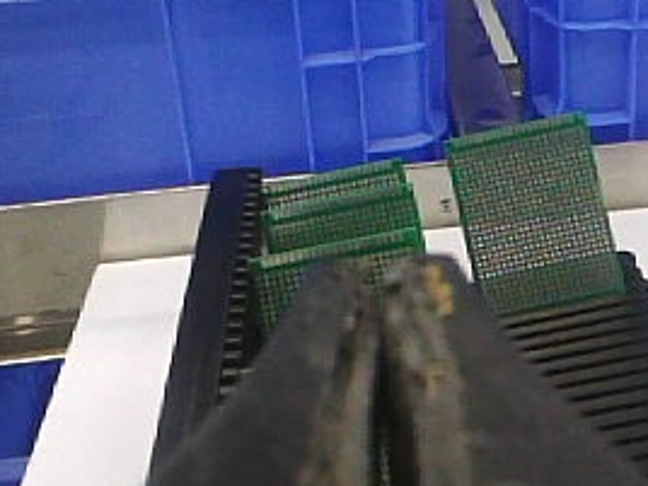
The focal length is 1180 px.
From this vantage point, how far off is point 327,10 (centimeters)? No need to be exact.
About 58 centimeters.
What's the front-to-back distance from point 313,409 to point 35,51, relative to the camera (centimeters)? No need to be exact.
It's 50 centimeters farther away.
Depth to point 586,250, please. Use centimeters. No need to be exact.
Estimated at 48 centimeters.
Does point 359,189 appear closer to the camera than point 73,349 in this picture? Write 1 for yes and 0 for no.
1
Give the depth of point 129,22 relative to the camera. Use centimeters. No need to be exact.
58 centimeters or so.
